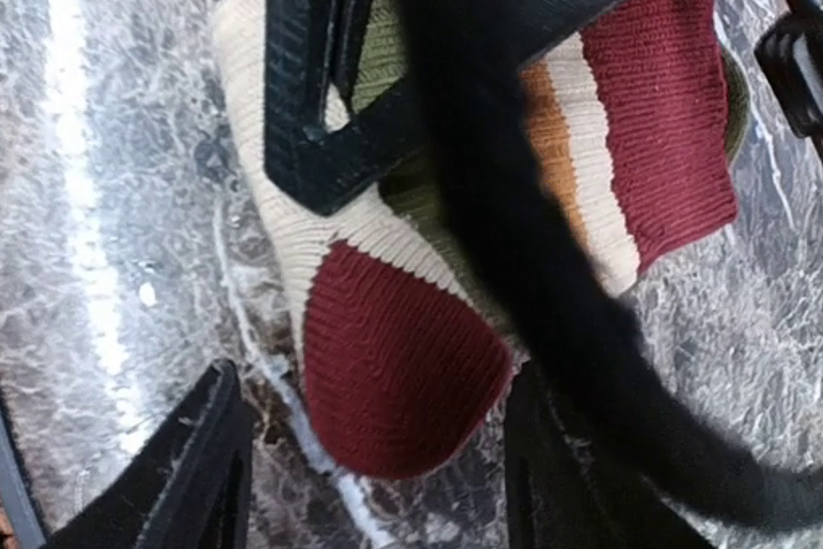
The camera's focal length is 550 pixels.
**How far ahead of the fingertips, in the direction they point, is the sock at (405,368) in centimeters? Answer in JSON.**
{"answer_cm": 1.2}

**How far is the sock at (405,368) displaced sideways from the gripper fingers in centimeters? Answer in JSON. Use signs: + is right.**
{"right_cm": 0.5}

